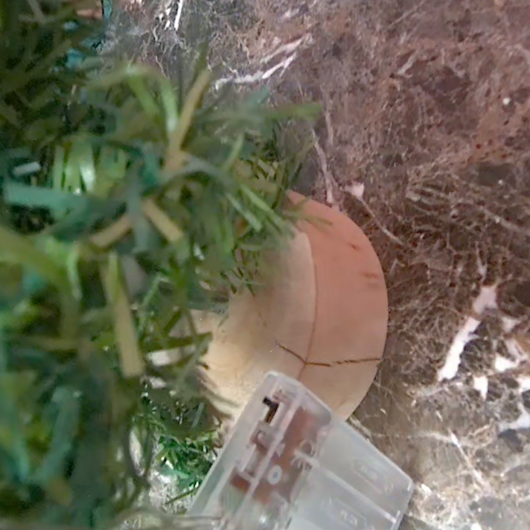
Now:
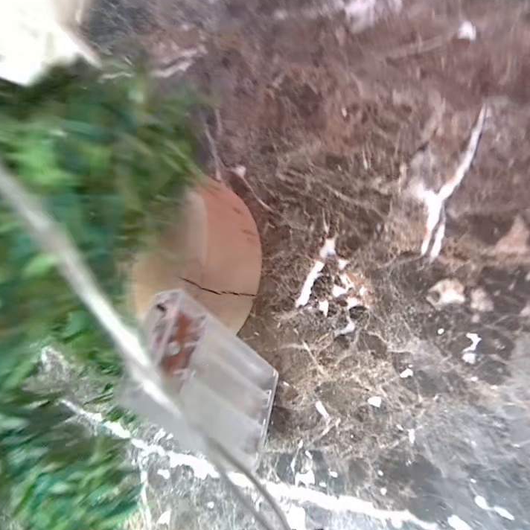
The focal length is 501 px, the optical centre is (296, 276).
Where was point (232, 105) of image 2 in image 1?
[346, 105]
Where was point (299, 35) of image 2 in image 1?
[435, 1]
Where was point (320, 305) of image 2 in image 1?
[475, 382]
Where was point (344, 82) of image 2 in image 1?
[504, 57]
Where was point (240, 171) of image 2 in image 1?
[357, 191]
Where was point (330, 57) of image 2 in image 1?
[482, 25]
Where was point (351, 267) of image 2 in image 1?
[524, 330]
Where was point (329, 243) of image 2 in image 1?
[487, 291]
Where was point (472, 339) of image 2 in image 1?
out of view
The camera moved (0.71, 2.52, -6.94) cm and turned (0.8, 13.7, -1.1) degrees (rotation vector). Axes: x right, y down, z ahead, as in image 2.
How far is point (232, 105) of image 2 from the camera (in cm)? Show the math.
Match in image 1: (346, 105)
Lens distortion: small, but non-square pixels can throw off triangulation
Estimated depth ≈ 31.6 cm
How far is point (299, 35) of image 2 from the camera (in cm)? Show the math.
Match in image 1: (435, 1)
Lens distortion: small, but non-square pixels can throw off triangulation
Estimated depth ≈ 29.9 cm
